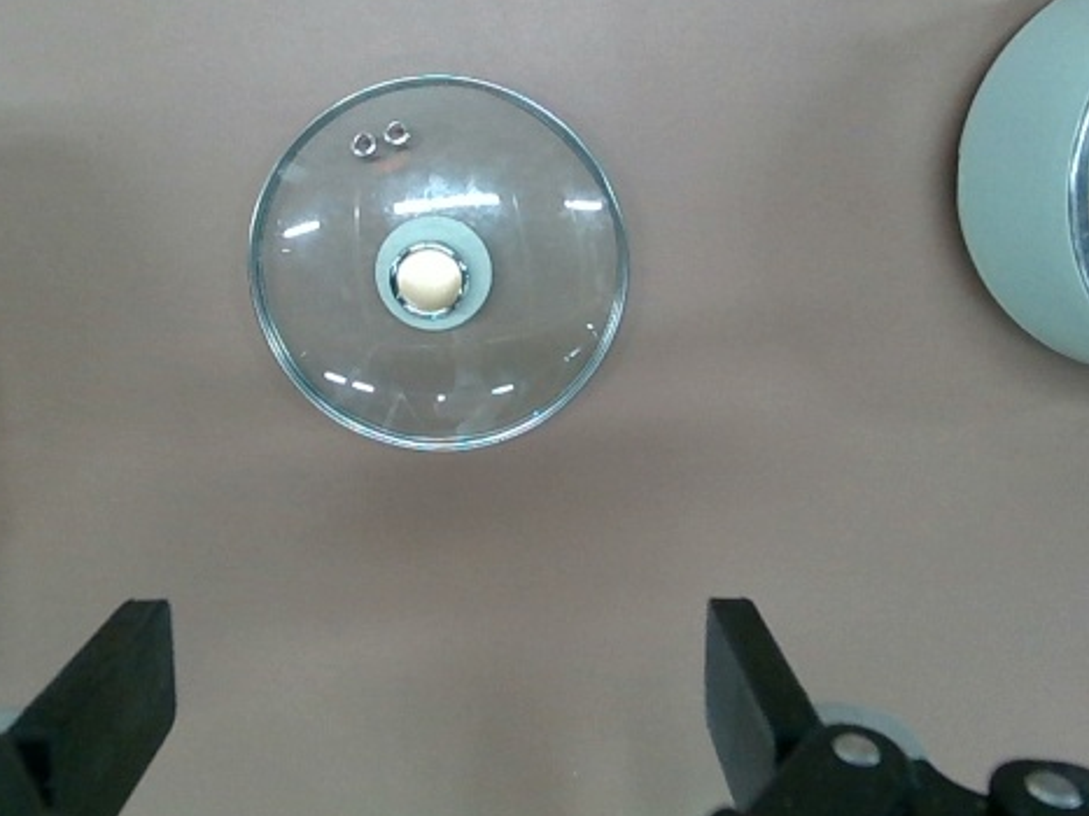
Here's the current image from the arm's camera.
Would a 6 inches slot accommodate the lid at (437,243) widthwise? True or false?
False
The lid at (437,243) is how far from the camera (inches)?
20.9 inches
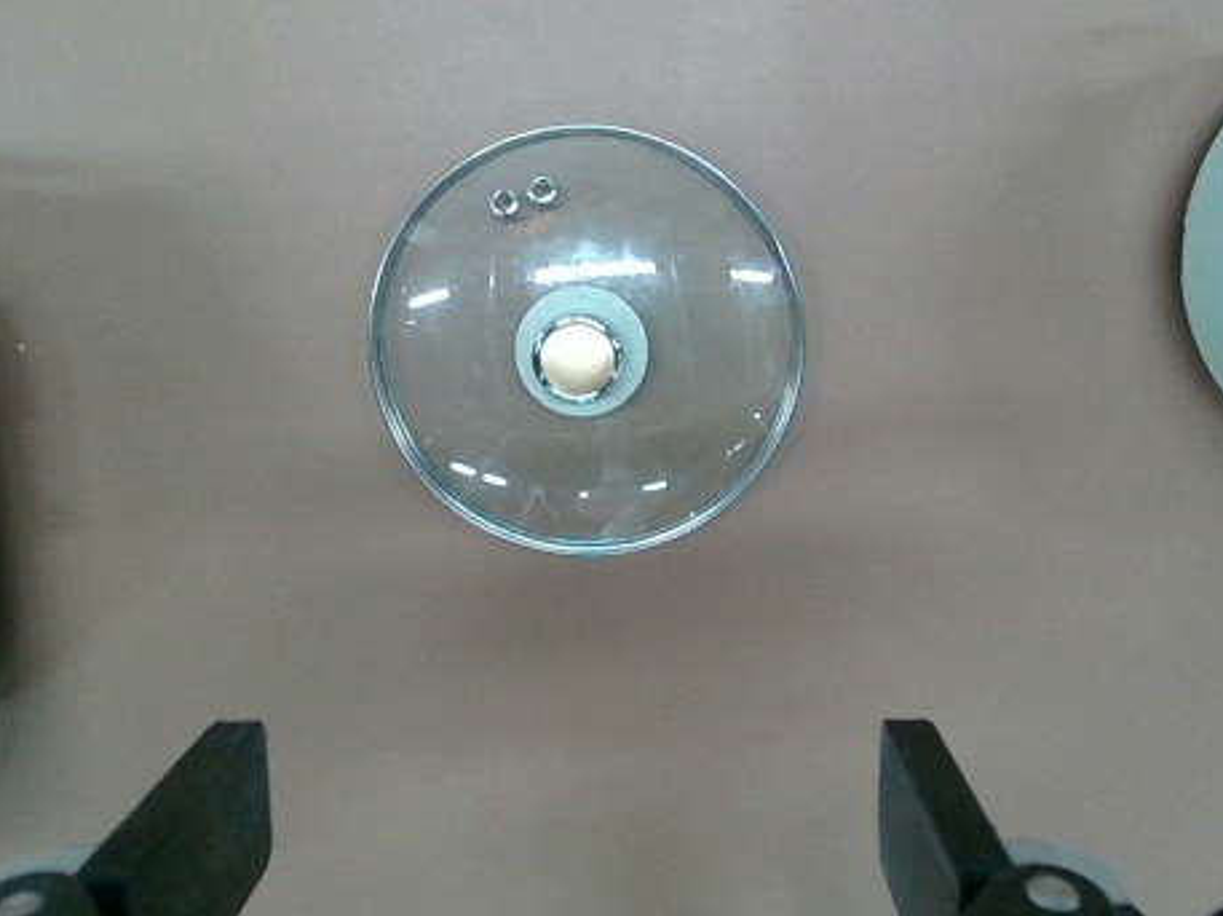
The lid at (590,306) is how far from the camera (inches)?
21.3 inches
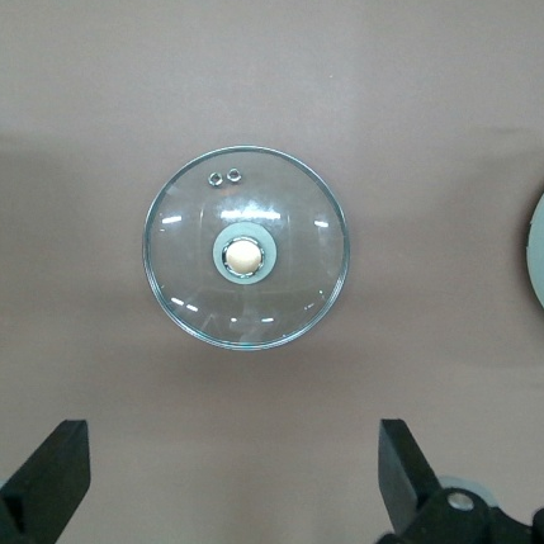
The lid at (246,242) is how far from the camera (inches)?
20.4 inches
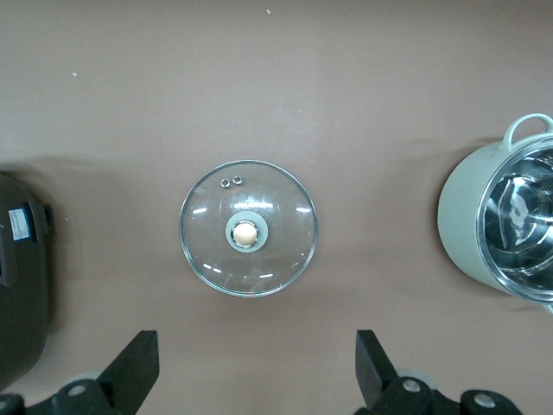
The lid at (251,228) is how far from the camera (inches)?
20.7 inches
